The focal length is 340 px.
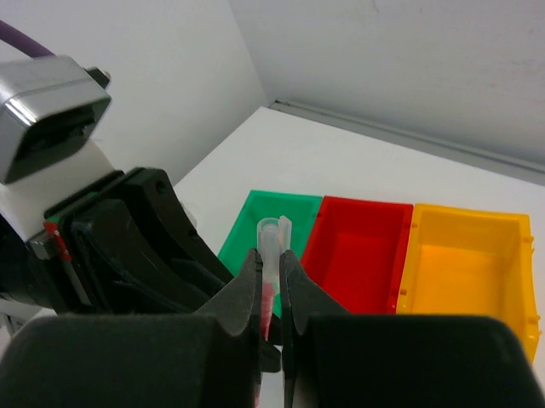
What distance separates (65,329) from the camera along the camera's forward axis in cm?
3.4

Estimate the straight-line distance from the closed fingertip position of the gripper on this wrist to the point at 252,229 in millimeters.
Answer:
372

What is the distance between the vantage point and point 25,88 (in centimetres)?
11.3

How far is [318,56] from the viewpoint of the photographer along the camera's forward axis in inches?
26.77

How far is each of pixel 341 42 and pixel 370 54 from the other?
0.207 feet

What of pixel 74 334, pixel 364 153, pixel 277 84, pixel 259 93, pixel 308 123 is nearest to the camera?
pixel 74 334

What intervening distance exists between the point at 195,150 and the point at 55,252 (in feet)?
2.378

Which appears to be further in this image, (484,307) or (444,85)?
(444,85)

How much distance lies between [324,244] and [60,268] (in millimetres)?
346

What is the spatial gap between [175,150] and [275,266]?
72.2cm

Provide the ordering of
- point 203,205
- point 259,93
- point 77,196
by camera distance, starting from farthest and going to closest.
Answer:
1. point 259,93
2. point 203,205
3. point 77,196

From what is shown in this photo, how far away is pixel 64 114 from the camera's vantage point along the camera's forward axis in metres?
0.122

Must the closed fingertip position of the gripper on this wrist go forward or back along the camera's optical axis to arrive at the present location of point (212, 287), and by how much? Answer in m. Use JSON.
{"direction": "forward", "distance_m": 0.031}

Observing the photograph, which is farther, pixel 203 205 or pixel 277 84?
pixel 277 84

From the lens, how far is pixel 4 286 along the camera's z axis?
0.183 metres

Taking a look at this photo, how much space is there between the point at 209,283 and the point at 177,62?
671mm

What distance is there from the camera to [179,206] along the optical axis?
0.616ft

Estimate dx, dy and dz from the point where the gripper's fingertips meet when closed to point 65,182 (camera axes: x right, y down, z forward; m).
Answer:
(-0.097, -0.035, 0.006)

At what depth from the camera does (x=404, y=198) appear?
1.705ft

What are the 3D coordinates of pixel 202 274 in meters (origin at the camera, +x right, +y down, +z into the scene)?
(-0.040, 0.037, 0.179)

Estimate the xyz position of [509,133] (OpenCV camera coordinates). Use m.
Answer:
(0.364, -0.115, 0.518)

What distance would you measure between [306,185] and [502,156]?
1.057 ft

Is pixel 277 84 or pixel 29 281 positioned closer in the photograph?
pixel 29 281

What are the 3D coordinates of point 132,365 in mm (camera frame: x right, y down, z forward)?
(-14, 15, 32)

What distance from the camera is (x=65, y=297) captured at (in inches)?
6.07

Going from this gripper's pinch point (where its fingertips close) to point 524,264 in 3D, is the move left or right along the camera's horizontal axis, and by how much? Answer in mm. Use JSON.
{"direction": "right", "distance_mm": 251}

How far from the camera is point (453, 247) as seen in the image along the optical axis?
17.19 inches
